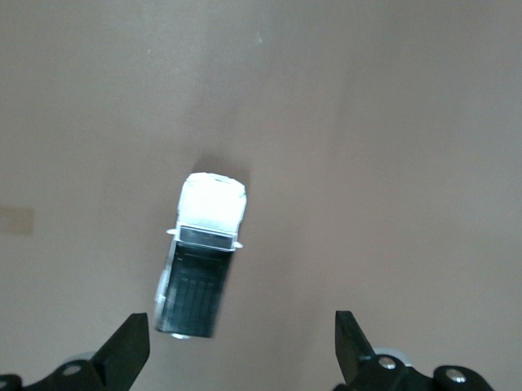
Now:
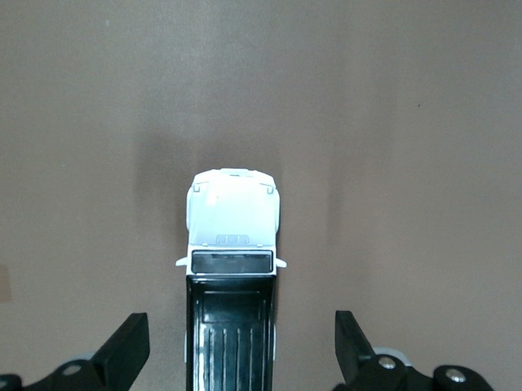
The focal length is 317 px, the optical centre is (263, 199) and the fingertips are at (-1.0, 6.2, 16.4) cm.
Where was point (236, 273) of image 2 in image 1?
[207, 245]
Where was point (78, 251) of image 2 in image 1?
[91, 209]
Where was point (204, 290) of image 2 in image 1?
[184, 252]
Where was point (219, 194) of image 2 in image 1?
[206, 191]
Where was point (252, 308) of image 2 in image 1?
[213, 269]
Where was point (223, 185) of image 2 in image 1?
[209, 185]
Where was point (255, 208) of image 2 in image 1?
[227, 205]
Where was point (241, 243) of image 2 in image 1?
[214, 227]
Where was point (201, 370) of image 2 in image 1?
[171, 304]
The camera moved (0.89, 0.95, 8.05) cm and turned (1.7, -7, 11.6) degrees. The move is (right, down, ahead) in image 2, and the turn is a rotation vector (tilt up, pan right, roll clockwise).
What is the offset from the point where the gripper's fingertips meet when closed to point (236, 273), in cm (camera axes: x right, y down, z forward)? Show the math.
In image 1: (207, 245)
Lens distortion: small
Without the rotation = (207, 245) rotated by (-1.7, 7, -11.6) degrees = (257, 260)
Disparity in x = 257 - 236 = 21 px
Pixels from centre = 257 - 263 = -6 px
Depth = (focal length * move right - pixels from centre * move ahead) / disparity = (317 * 0.89 - (-6) * 8.05) / 21 = (282.13 - (-48.3)) / 21 = 330.43 / 21 = 15.7 cm
Right of the camera = (x - centre x) * depth / focal length = (236 - 263) * 15.7 / 317 = -1.3 cm
Down from the camera = (y - centre y) * depth / focal length = (273 - 199) * 15.7 / 317 = 3.7 cm
From the fingertips = (right, down, depth) - fingertips = (-1.3, 3.7, 15.7) - (-1.0, 6.2, 16.4) = (-0.3, -2.5, -0.7) cm
Is that point where the fingertips would close? no
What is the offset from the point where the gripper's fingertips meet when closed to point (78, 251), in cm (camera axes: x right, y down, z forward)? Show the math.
In image 1: (91, 209)
Lens distortion: small
Without the rotation = (91, 209) rotated by (-1.7, 7, -11.6) degrees = (144, 246)
Disparity in x = 144 - 78 = 66 px
Pixels from centre = 144 - 263 = -119 px
Depth = (focal length * move right - pixels from centre * move ahead) / disparity = (317 * 0.89 - (-119) * 8.05) / 66 = (282.13 - (-957.95)) / 66 = 1240.08 / 66 = 18.8 cm
Right of the camera = (x - centre x) * depth / focal length = (78 - 263) * 18.8 / 317 = -11.0 cm
Down from the camera = (y - centre y) * depth / focal length = (251 - 199) * 18.8 / 317 = 3.1 cm
From the fingertips = (right, down, depth) - fingertips = (-11.0, 3.1, 18.8) - (-1.0, 6.2, 16.4) = (-10.0, -3.1, 2.4) cm
Is that point where the fingertips would close? no
